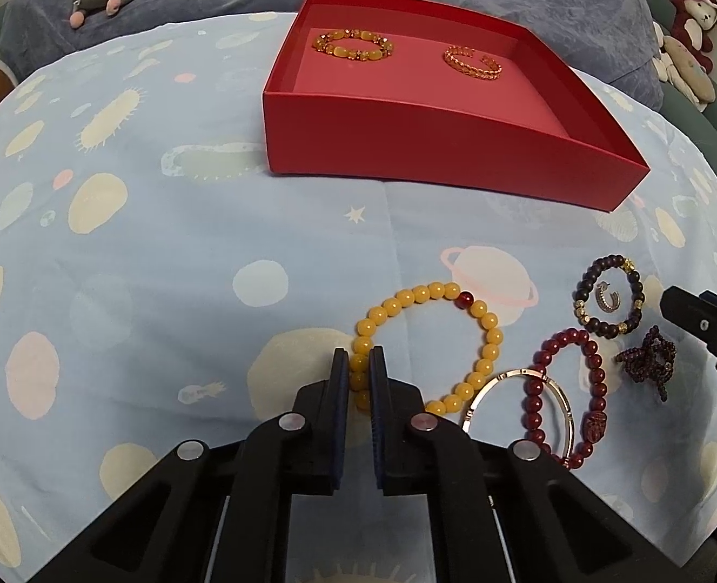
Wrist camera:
Question: Work out which of the surface at column 239, row 119 and the surface at column 210, row 8 is closer to the camera.
Answer: surface at column 239, row 119

Question: Is the surface at column 400, row 80 farther from the camera than the surface at column 464, row 178, or is it the other way around?
Answer: surface at column 400, row 80

Question: What's the z-distance of the surface at column 107, row 136 from the camera (inches)?
Answer: 6.7

